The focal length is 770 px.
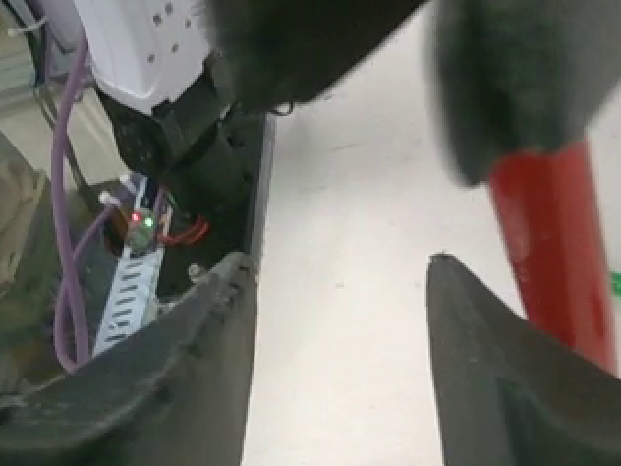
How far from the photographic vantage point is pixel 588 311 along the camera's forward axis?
91 mm

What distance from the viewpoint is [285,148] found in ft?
2.096

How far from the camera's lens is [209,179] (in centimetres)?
58.0

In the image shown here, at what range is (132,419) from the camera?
0.073 metres

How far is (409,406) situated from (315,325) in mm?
91

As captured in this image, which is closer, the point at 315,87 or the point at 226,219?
the point at 315,87

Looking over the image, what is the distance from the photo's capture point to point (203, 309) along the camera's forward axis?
0.367 feet

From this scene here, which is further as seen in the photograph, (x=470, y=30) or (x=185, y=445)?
(x=185, y=445)

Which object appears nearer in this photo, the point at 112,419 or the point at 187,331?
the point at 112,419

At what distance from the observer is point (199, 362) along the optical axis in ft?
0.310

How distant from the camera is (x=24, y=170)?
1042 millimetres

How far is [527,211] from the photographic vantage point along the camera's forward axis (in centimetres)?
8.0

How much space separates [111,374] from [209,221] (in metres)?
0.511

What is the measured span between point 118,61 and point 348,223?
197 millimetres

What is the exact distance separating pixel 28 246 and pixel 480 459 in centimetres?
96.6

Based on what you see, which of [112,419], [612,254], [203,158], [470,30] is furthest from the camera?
[203,158]

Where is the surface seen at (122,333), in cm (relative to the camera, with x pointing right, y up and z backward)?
(-13.7, -7.2, -57.3)

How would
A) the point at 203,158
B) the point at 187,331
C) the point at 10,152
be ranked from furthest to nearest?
the point at 10,152 > the point at 203,158 > the point at 187,331

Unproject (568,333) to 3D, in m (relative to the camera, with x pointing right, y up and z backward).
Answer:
(0.032, -0.012, -0.094)

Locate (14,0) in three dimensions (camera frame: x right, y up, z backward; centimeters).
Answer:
(-32.1, 25.2, -82.8)

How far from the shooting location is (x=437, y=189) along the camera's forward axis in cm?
55.2
